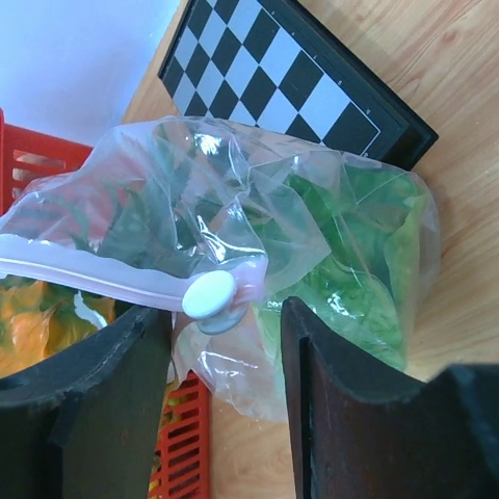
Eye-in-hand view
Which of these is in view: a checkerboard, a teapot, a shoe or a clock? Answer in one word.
Checkerboard
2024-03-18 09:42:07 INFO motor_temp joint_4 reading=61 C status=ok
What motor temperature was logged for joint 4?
61 C
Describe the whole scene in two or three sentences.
Dark gripper fingers are at a clear zip bag with something green inside and a white slider on its seal. A black and white checkered board lies behind the bag. On the left is a red plastic basket with something orange and shiny in or near it.
The white slider @ <210, 297>: how wide? Use mm. Reply in plain English.
Width-wise, the white slider @ <210, 297> comes in at 17 mm.
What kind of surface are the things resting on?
A light wood-grain surface
